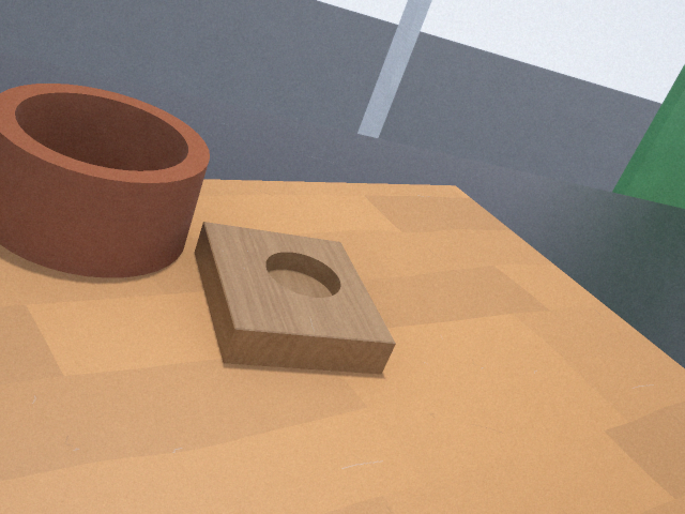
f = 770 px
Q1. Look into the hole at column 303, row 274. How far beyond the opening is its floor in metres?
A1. 0.010 metres

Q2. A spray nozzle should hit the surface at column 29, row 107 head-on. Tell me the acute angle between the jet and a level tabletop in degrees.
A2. 0°

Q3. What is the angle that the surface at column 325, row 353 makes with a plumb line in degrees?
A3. 0°

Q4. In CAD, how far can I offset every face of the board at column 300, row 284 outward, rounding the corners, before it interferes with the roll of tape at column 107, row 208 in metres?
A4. 0.005 metres

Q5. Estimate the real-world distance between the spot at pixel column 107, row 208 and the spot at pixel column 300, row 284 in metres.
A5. 0.099 metres

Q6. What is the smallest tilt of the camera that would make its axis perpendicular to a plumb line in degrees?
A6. 27°

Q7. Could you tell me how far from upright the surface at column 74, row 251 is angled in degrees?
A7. 0°

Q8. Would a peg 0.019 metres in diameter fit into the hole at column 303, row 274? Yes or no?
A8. Yes

